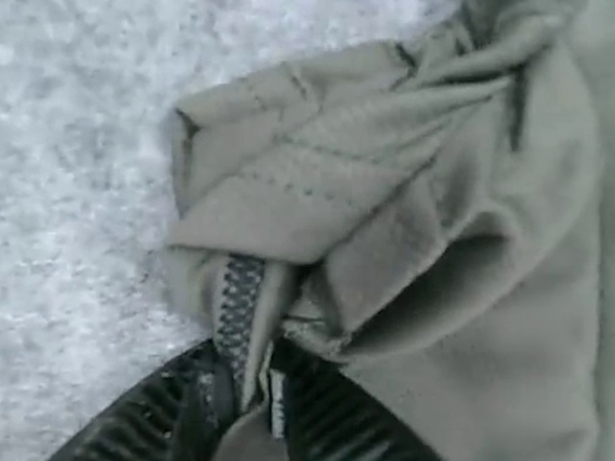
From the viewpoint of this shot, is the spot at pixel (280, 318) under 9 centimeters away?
no
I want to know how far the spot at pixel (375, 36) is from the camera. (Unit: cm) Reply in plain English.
Looking through the camera, the spot at pixel (375, 36) is about 10 centimeters away.
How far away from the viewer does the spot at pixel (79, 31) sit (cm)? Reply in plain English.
The estimated depth of the spot at pixel (79, 31) from the camera is 9 centimeters.
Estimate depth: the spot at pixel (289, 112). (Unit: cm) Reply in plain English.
The distance from the camera to the spot at pixel (289, 112) is 10 centimeters.
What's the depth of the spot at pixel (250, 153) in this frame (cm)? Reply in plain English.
Relative to the camera, the spot at pixel (250, 153) sits at a depth of 10 centimeters.
